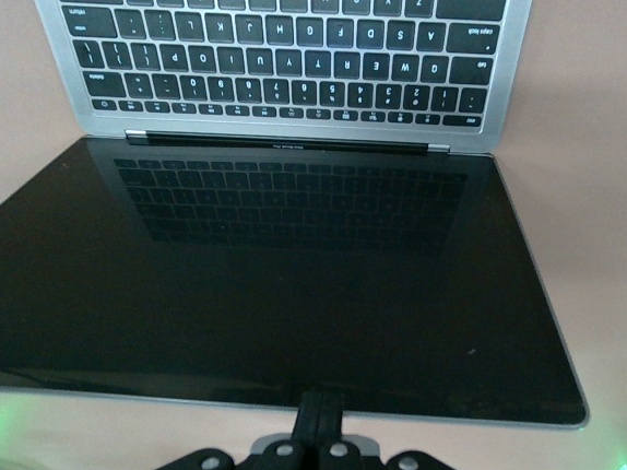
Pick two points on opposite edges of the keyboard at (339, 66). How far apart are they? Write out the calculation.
Real size ≈ 27.3 cm
Opposite edges: (78, 66), (494, 66)
Size in the image = 494 − 78 = 416 px
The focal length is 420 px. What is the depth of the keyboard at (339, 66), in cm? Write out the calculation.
Depth = focal length × real size / size in the image = 420 × 27.3 / 416 = 27.6 cm
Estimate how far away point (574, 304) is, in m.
0.38
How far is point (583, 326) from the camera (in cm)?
39.8
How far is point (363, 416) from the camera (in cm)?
14.4
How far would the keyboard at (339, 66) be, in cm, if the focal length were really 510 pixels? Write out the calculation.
Depth = focal length × real size / size in the image = 510 × 27.3 / 416 = 33.5 cm
